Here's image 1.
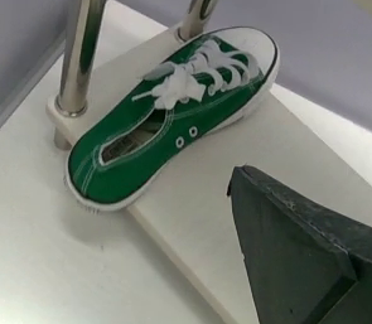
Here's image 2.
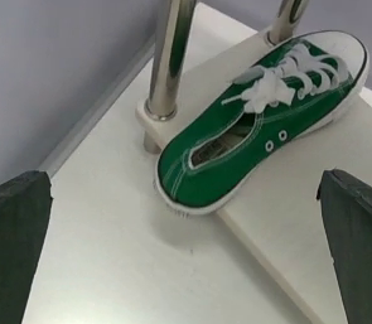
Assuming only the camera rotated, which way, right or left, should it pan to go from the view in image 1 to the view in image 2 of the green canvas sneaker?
Left
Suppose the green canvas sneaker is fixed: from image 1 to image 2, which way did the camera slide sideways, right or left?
Left
